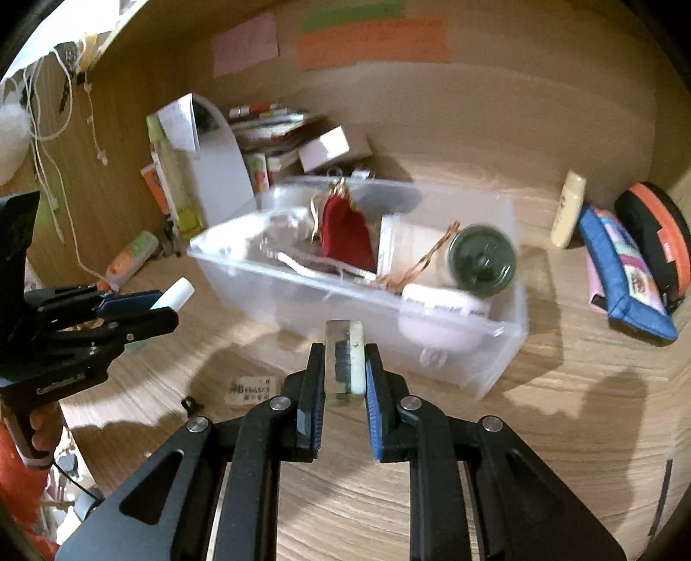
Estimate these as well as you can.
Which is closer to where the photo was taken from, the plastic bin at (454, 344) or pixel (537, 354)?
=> The plastic bin at (454, 344) is in front.
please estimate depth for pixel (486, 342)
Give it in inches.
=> Pixel (486, 342) sits about 4.7 in away.
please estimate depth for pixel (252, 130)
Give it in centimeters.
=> Roughly 28.1 cm from the viewpoint.
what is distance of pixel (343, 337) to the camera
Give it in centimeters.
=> About 11.1 cm from the camera.
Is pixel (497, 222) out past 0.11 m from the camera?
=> Yep.
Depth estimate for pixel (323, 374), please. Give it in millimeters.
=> It's 98 mm away.
